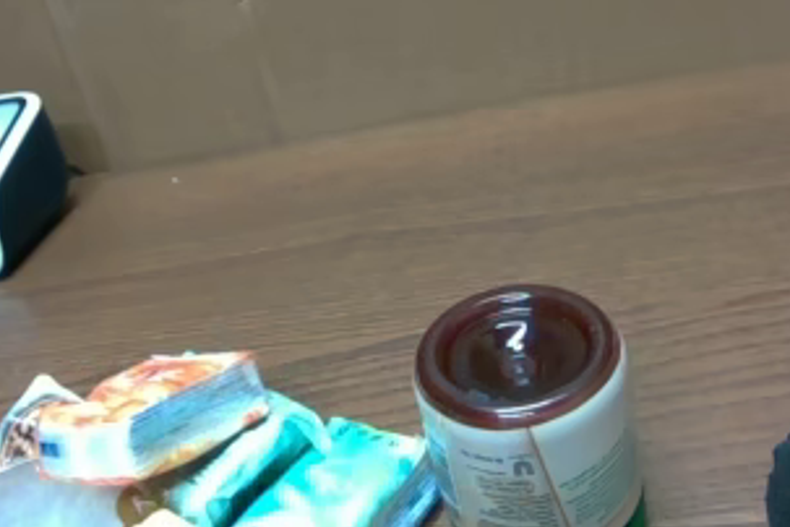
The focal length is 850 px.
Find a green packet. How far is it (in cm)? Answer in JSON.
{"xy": [207, 489], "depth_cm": 29.7}
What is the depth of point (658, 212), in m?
0.452
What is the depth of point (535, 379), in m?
0.241
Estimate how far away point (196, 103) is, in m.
0.653
